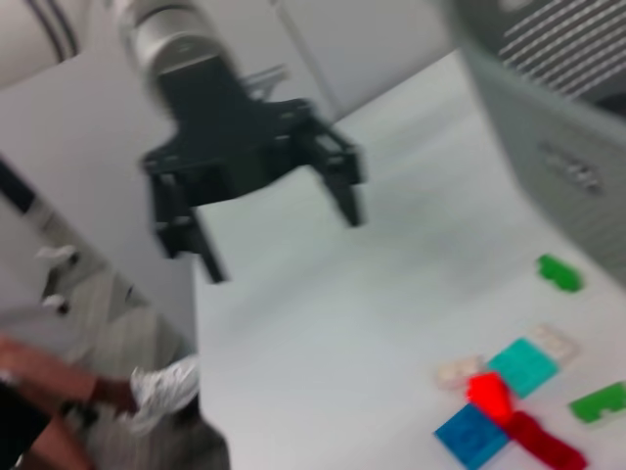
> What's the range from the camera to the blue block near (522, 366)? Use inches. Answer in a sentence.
Seen from the camera, the blue block near (522, 366) lies at a depth of 14.8 in.
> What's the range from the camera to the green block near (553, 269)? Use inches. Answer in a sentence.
Seen from the camera, the green block near (553, 269) lies at a depth of 16.5 in.
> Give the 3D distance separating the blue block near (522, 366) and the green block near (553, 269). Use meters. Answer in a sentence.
The real-world distance between the blue block near (522, 366) and the green block near (553, 269) is approximately 0.081 m.
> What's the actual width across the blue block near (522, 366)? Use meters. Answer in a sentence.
The blue block near (522, 366) is approximately 0.031 m in width.
